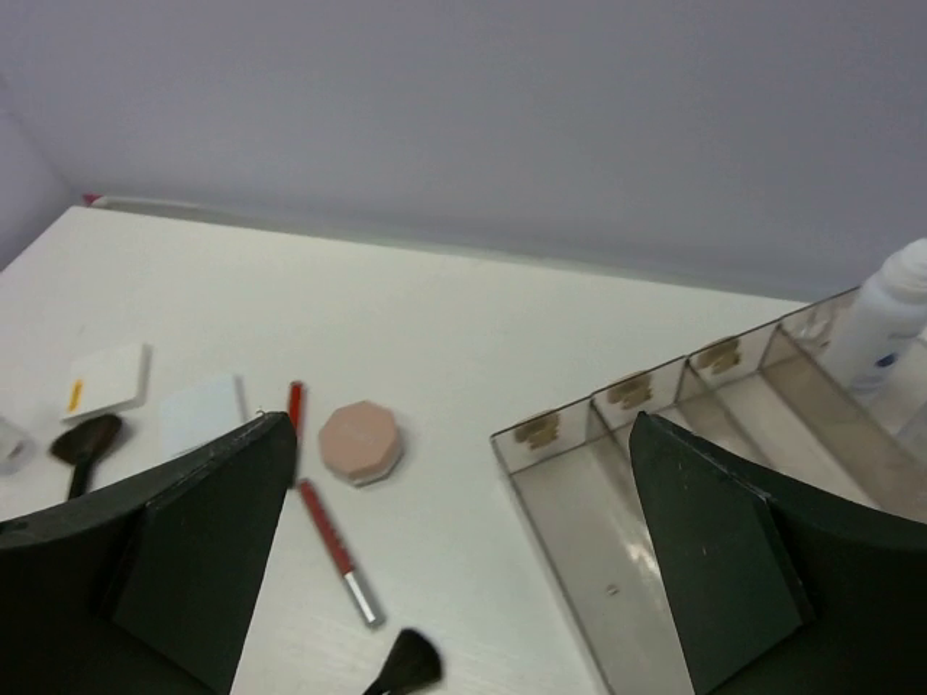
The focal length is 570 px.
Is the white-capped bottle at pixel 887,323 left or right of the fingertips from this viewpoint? Right.
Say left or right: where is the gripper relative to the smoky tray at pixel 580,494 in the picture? Left.
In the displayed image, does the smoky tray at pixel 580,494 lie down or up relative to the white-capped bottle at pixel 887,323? Down.
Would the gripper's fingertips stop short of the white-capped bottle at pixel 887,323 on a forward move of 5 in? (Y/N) Y.
